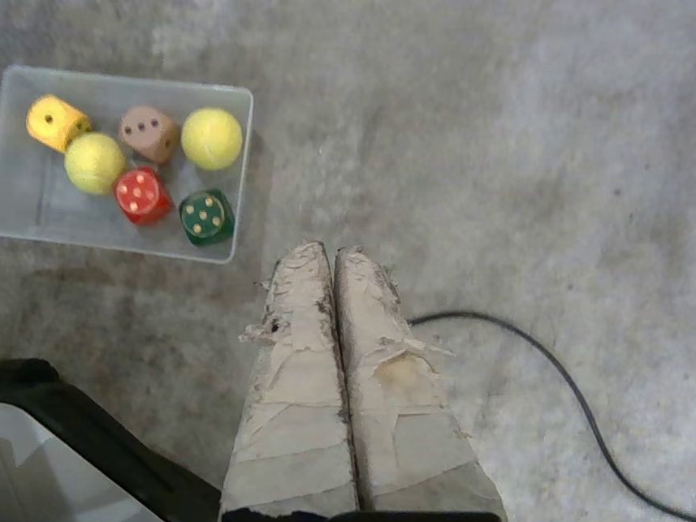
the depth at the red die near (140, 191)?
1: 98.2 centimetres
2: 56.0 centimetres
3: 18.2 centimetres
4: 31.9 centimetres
2
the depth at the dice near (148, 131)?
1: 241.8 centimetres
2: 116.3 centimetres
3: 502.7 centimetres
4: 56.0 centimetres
4
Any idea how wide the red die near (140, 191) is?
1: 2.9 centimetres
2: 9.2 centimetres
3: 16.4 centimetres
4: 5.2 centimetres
4
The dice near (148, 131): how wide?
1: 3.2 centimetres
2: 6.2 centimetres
2
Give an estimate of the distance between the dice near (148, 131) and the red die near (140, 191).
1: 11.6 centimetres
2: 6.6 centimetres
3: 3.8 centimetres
2
